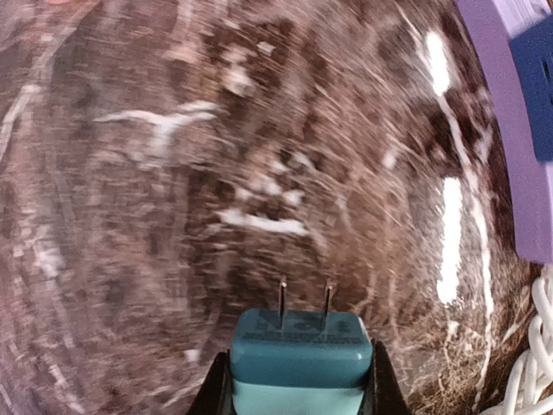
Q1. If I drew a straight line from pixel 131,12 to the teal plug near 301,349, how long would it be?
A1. about 7.7in

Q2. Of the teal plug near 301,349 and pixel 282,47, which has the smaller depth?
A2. the teal plug near 301,349

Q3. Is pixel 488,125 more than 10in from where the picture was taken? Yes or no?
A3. no

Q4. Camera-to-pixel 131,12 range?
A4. about 5.6in

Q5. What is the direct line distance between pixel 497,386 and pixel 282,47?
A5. about 9.3in

